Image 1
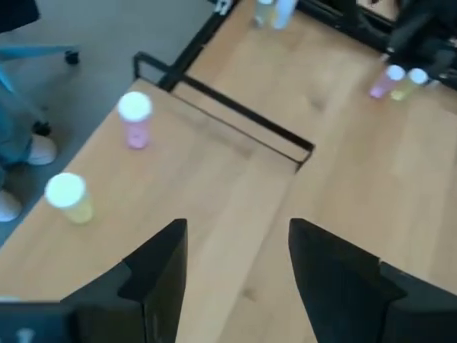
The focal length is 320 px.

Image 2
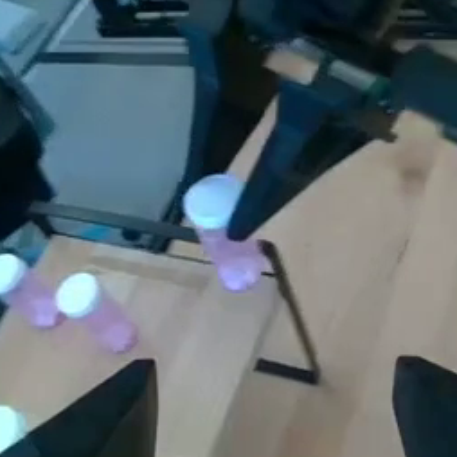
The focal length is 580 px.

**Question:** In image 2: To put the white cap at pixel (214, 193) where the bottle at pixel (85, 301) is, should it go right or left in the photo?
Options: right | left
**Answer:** left

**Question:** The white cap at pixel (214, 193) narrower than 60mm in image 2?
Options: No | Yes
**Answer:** Yes

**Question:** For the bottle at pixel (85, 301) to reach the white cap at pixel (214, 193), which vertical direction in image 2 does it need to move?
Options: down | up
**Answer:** up

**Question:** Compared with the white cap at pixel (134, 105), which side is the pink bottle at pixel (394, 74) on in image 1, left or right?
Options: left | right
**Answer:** right

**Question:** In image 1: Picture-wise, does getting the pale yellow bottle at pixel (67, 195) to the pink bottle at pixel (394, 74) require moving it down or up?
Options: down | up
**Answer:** up

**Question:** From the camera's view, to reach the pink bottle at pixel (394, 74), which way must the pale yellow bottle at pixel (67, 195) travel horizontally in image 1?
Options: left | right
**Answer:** right

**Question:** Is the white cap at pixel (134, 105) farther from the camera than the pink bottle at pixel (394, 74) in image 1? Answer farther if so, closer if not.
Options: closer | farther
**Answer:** closer

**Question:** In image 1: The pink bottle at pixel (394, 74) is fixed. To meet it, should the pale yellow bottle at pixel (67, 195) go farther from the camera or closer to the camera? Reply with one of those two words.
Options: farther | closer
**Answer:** farther

